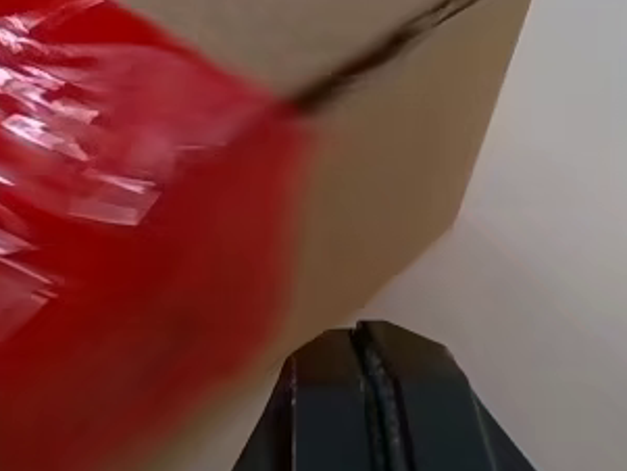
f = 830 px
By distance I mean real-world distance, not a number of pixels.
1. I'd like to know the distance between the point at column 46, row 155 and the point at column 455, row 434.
about 5.0 cm
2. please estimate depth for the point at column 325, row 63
about 9.3 cm
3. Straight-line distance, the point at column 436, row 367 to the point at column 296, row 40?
about 4.2 cm
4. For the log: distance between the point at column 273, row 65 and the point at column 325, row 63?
about 0.6 cm
